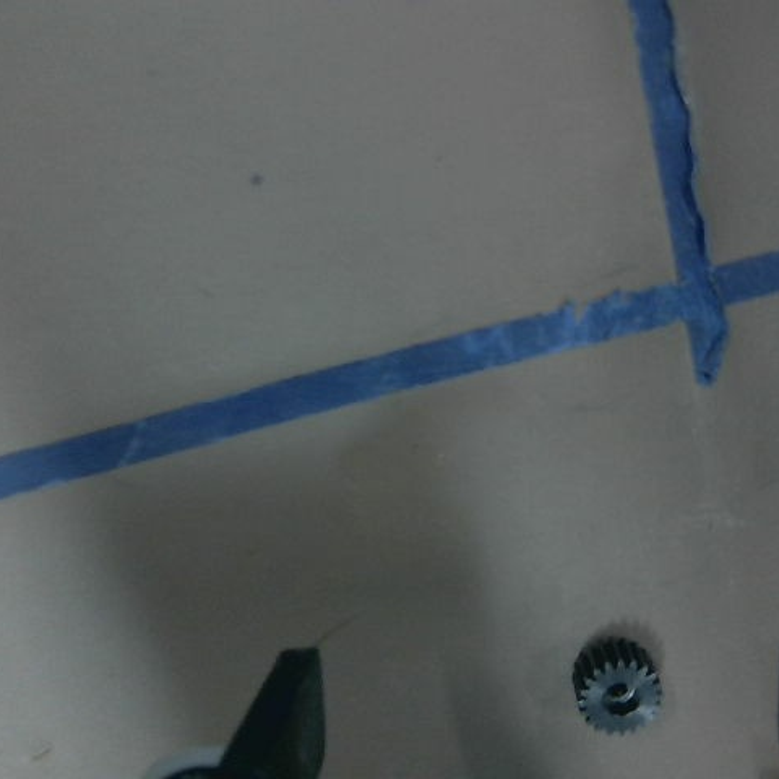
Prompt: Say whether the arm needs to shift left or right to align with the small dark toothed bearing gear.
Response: right

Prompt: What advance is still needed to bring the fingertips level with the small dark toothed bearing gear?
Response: 3.2 cm

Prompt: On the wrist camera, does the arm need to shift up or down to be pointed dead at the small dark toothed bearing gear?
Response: down

